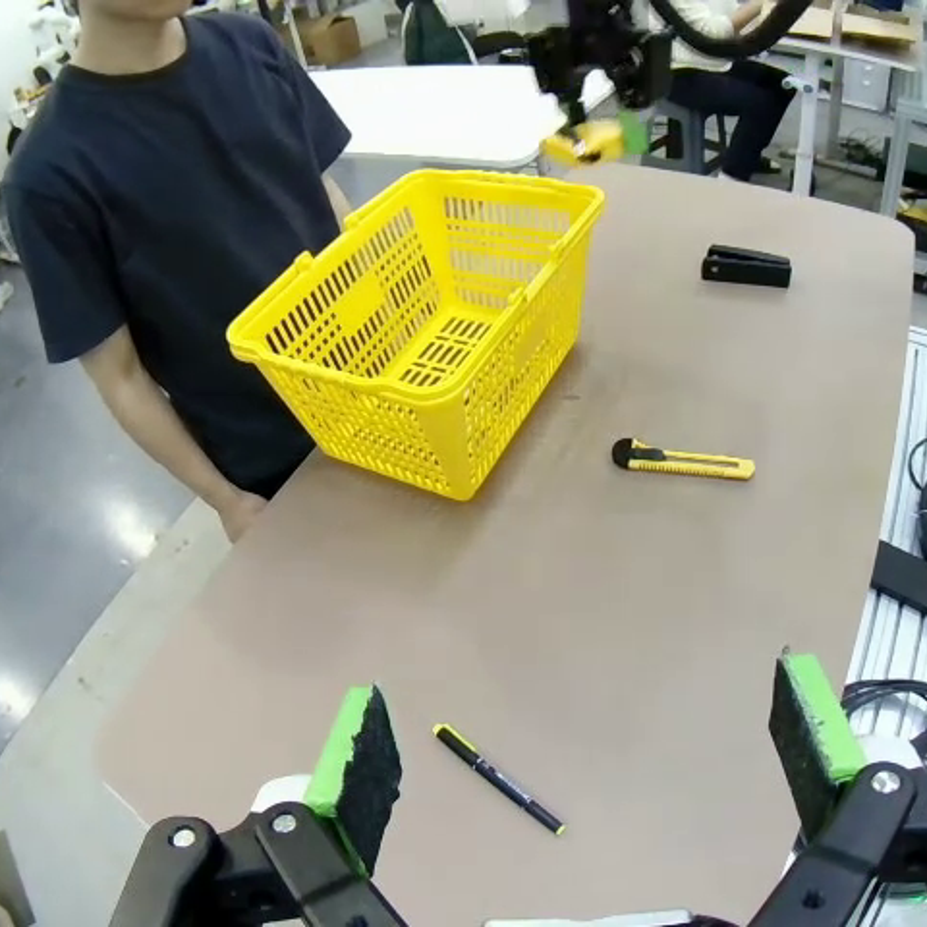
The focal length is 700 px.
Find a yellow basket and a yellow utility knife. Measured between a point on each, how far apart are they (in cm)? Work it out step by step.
Yellow basket: pixel (412, 342), depth ≈ 84.3 cm
Yellow utility knife: pixel (630, 454), depth ≈ 70.1 cm
Offset in the image plane ≈ 28.6 cm
Depth offset = 84.3 − 70.1 = 14.2 cm
Straight-line distance = √(offset in the image plane² + depth offset²) = √(28.6² + 14.2²) = 31.9 cm
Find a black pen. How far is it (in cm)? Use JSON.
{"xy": [447, 734], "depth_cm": 53.1}
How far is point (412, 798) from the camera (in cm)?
50.8
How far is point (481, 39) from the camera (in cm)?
338.1
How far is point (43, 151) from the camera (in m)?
0.546
